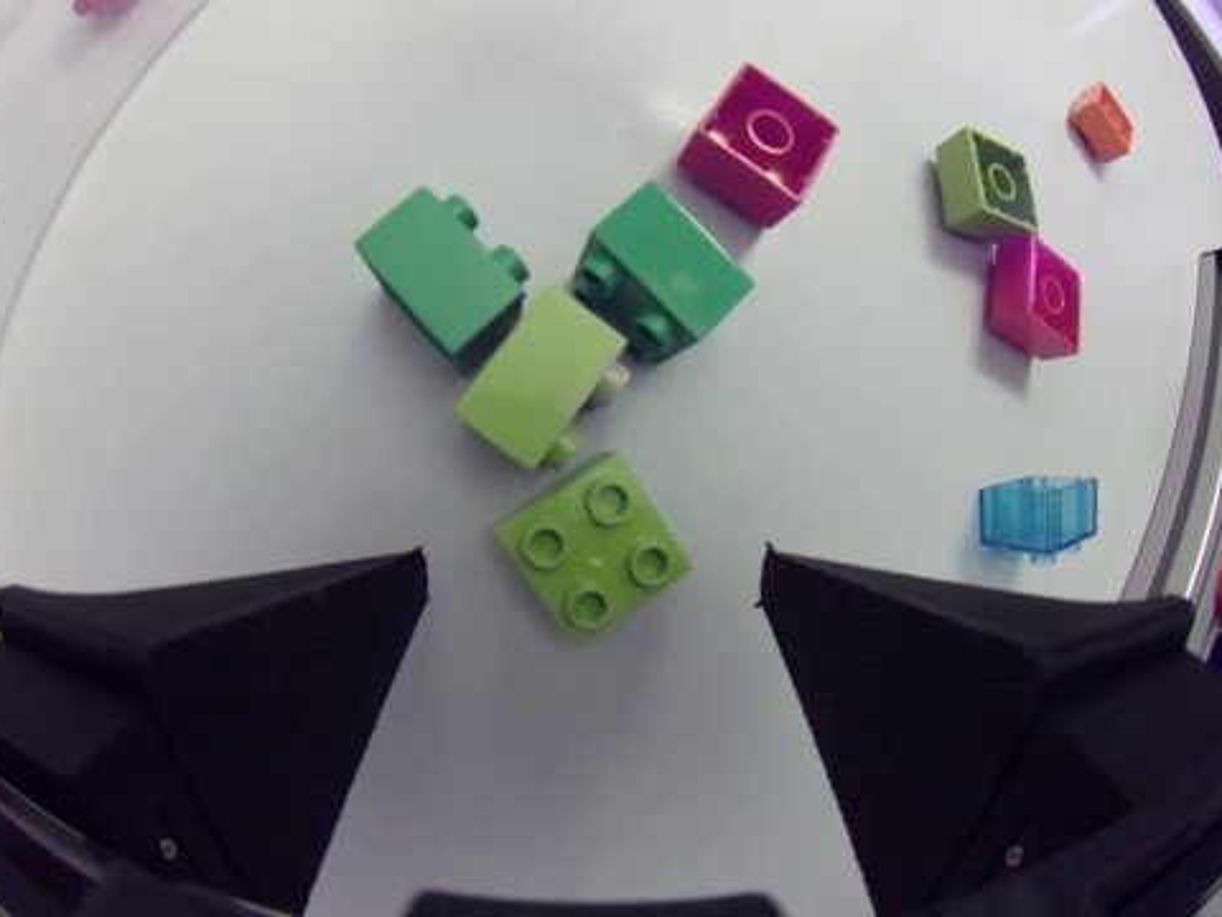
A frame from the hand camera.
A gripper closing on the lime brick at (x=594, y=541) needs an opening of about 31 millimeters.
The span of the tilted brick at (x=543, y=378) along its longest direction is 31 millimeters.
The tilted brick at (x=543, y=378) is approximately 19 millimeters in width.
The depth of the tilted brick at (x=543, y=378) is 108 millimeters.
